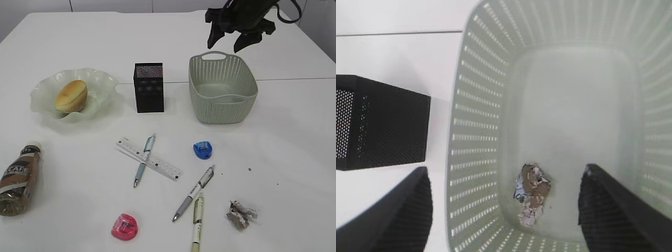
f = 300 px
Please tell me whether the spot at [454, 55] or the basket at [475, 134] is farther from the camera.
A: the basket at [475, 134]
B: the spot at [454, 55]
B
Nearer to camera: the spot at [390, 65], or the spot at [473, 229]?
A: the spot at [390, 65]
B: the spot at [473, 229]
B
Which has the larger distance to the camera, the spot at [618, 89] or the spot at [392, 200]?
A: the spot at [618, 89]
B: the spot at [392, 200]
A
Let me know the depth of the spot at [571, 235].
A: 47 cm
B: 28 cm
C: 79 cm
B
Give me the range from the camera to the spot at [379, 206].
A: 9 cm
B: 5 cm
A
